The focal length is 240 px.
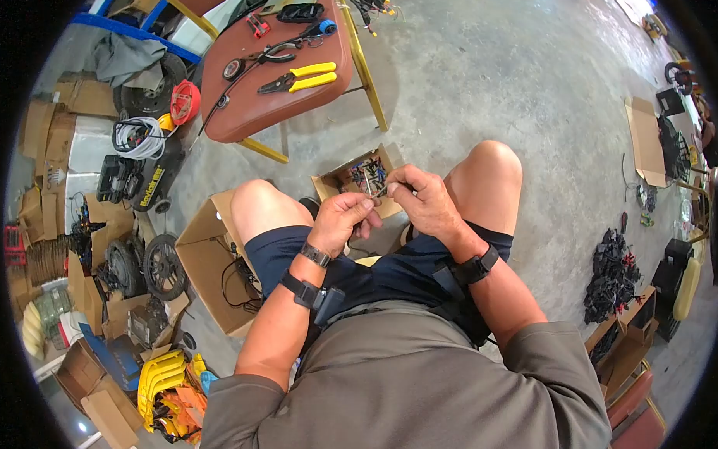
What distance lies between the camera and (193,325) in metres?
1.182

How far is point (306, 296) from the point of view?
34.1cm

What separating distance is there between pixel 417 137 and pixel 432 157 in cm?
8.7

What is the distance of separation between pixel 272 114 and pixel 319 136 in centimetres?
44.4

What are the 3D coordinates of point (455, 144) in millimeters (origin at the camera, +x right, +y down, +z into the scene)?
(335, -280, 751)

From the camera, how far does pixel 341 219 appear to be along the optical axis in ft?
1.168

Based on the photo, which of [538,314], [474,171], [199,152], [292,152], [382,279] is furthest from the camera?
[199,152]

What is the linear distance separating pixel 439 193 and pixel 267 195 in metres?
0.311

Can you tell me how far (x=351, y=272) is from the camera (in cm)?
48.3

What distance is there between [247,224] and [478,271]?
0.413m

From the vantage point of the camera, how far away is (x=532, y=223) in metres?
0.719

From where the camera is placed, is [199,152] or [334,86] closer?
[334,86]

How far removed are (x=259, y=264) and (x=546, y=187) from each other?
3.163 feet

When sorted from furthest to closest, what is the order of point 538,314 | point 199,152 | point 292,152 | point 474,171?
point 199,152
point 292,152
point 474,171
point 538,314

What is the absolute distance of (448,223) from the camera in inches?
12.78

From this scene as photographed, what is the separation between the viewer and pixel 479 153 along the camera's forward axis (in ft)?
1.177

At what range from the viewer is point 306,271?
35.0cm

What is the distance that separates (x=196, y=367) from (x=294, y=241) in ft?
5.334

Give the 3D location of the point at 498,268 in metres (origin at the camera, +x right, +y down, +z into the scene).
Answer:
(0.210, 0.065, 0.311)

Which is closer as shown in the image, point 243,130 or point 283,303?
point 283,303

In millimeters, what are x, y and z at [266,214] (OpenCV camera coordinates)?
(-173, -20, 421)

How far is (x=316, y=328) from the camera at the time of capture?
36.7 cm
